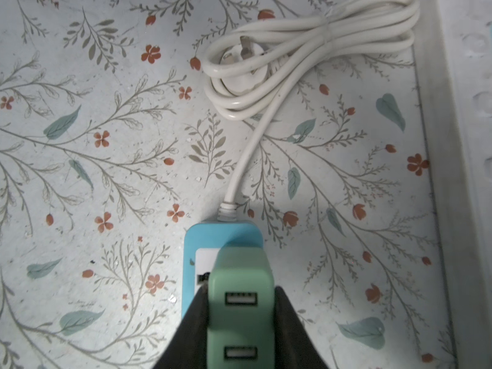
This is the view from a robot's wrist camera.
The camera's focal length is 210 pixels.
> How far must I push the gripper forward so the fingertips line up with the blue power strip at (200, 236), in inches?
Approx. 1.5 in
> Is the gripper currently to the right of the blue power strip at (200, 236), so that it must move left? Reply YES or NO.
YES
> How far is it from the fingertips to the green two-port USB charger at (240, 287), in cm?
Approx. 1.9 cm
